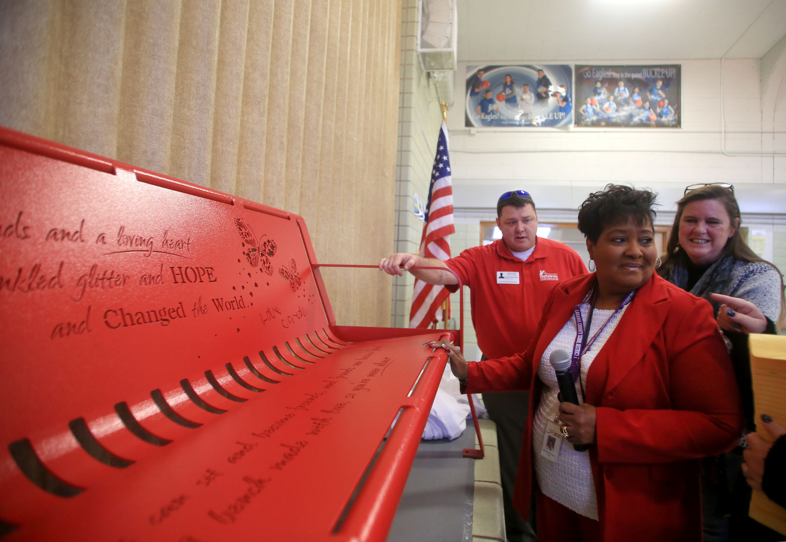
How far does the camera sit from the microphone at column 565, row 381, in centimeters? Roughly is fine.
103
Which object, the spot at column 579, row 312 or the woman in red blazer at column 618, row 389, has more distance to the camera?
spot at column 579, row 312
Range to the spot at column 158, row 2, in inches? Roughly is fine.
34
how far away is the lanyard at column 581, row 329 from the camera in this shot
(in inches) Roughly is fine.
45
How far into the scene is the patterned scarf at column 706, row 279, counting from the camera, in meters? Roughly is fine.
1.34
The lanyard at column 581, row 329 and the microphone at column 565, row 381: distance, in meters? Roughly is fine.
0.16
